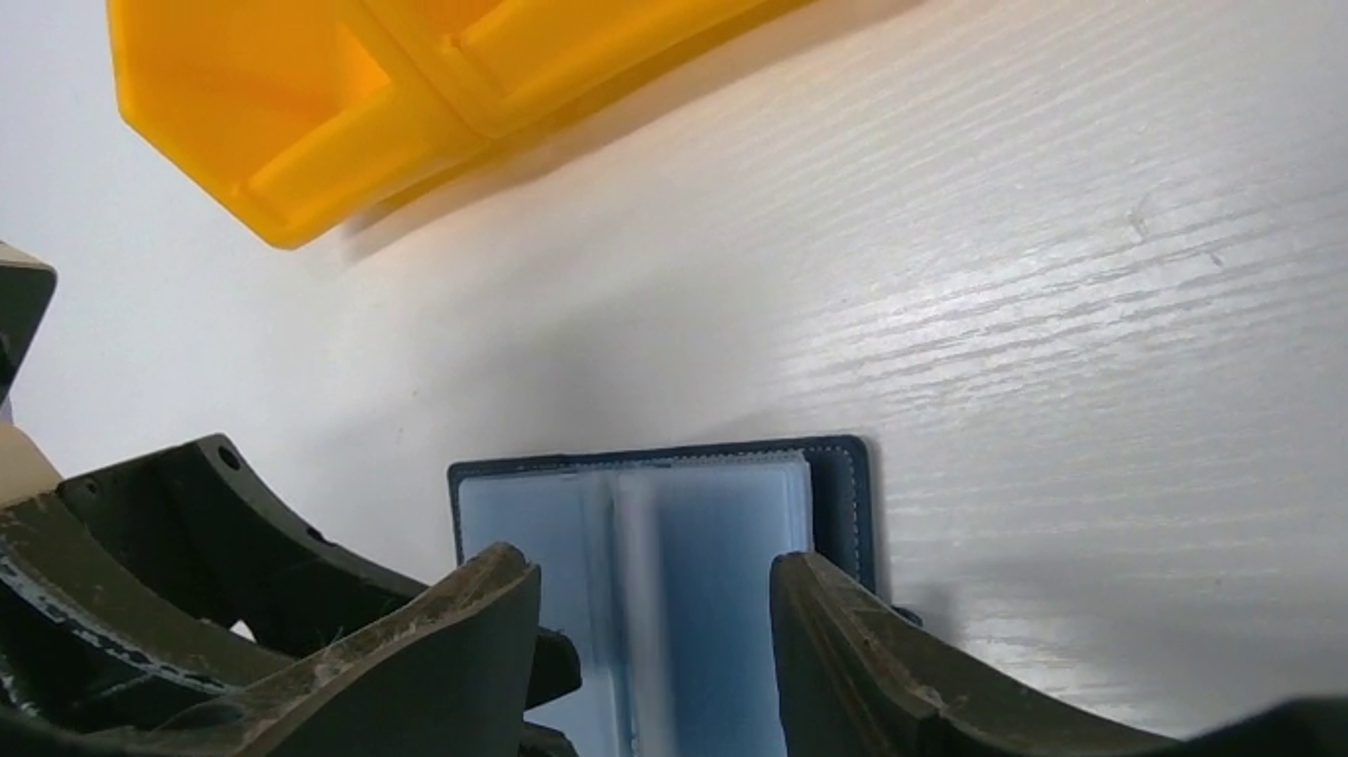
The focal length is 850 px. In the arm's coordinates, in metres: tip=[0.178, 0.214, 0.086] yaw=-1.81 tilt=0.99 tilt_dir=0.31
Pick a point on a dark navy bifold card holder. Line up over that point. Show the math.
Dark navy bifold card holder: pixel (656, 529)
Going straight down, the gripper lands at: (850, 523)
Error right in the image: about -0.058 m
Error up in the image: about -0.007 m
Image right, in the arm's axes = (cos(yaw), sin(yaw)) = (cos(-1.81), sin(-1.81)) = (-0.237, -0.972)
Image up, in the arm's axes = (-sin(yaw), cos(yaw)) = (0.972, -0.237)
Move = error right * image right + error up * image up = -0.058 * (-0.237, -0.972) + (-0.007) * (0.972, -0.237) = (0.007, 0.058) m
Target = tip + move = (0.178, 0.214) + (0.007, 0.058) = (0.185, 0.272) m
Distance to move = sqrt(0.007^2 + 0.058^2) = 0.058 m
Lined up before the move (within 0.02 m)? 0.058 >= 0.02, so no
